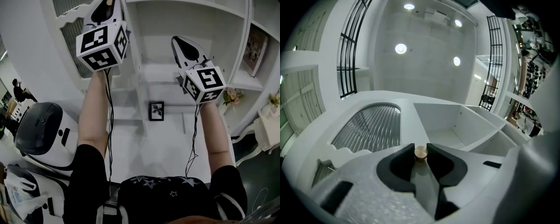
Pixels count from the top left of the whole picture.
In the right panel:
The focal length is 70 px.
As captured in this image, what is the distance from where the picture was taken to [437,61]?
3.825m

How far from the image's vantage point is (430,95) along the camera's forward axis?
199.57 inches

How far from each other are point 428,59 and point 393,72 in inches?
99.22

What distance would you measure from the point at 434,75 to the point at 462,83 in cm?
238.2

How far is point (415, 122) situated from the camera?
16.2cm

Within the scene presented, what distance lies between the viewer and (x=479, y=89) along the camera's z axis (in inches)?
193.94

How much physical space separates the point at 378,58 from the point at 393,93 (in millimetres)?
3097

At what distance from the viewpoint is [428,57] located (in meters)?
3.625

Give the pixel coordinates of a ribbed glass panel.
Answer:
(370, 128)

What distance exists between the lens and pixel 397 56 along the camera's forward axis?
3238mm

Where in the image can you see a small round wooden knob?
(421, 152)

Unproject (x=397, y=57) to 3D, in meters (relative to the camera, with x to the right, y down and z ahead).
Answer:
(-1.414, -3.355, 3.274)

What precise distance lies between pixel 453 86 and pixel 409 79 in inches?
138.00

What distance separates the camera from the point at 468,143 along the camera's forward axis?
39.4cm

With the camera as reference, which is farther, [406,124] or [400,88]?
[400,88]

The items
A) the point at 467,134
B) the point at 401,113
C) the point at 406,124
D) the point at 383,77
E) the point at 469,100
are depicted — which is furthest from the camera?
the point at 469,100

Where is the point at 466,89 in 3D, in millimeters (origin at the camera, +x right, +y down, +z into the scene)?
(3663, -1740, 4475)

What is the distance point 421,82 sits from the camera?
4.470 meters

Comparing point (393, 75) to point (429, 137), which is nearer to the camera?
point (429, 137)
